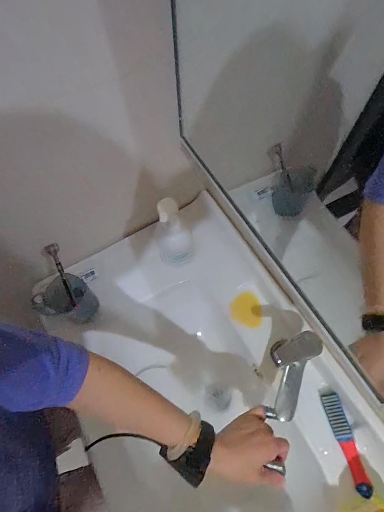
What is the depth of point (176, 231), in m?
0.544
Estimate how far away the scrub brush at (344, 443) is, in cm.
48.0
